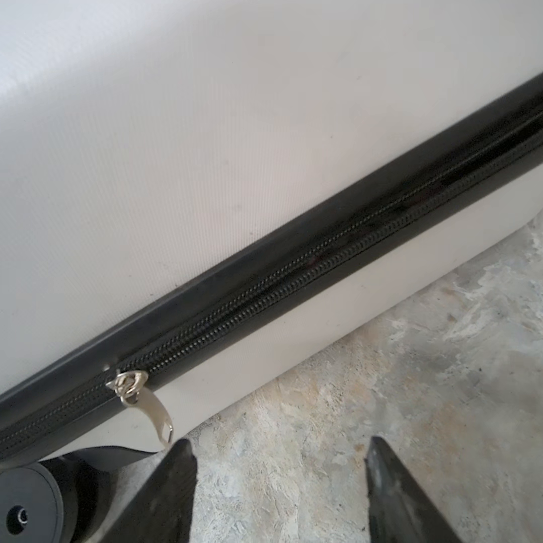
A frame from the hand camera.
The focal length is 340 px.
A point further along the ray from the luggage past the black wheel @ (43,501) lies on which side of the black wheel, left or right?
Left
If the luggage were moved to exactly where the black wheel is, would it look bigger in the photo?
No
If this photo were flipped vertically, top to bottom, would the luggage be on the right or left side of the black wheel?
Right
